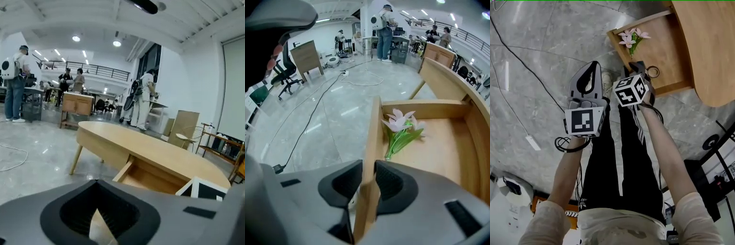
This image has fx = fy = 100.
the table at column 149, row 145 observed depth (inches) = 21.8
the surface at column 31, row 164 depth (inches) = 21.9
line length the surface at column 31, row 164 to the table at column 149, row 145 (inches) = 37.1
range to the surface at column 85, row 131 (inches) = 21.0
z offset the surface at column 33, row 113 from the surface at column 73, row 181 (inches) = 44.3
depth of the surface at column 157, row 119 (inches) = 113.4
distance camera to the surface at column 105, row 166 (inches) = 37.3
